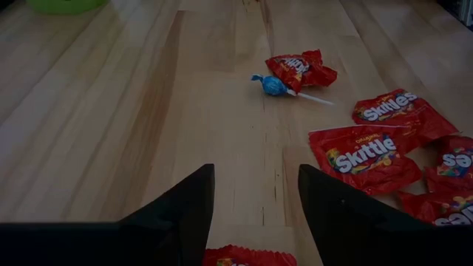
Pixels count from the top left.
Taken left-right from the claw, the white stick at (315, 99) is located 7.3 cm to the right.
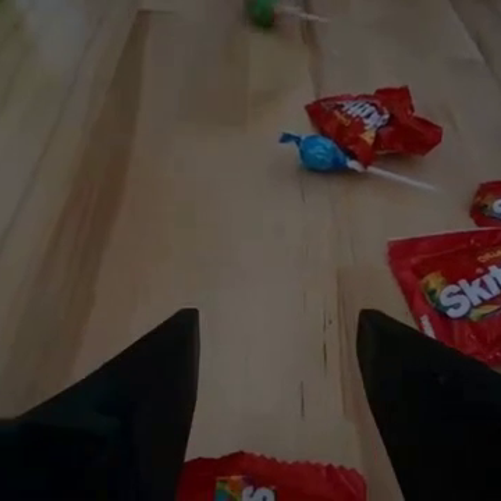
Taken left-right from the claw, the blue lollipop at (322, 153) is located 3.2 cm to the right.
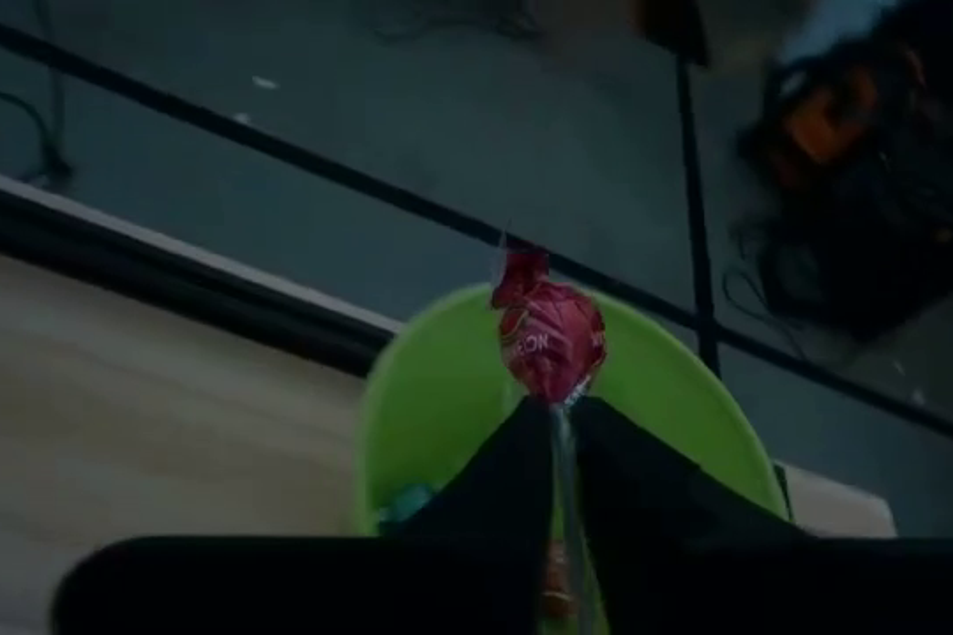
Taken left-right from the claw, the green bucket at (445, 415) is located 3.6 cm to the left.
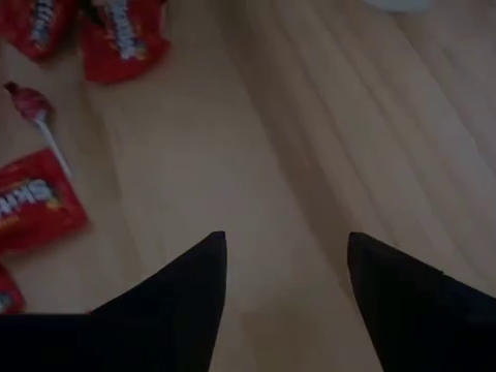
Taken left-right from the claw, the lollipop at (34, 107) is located 17.3 cm to the left.
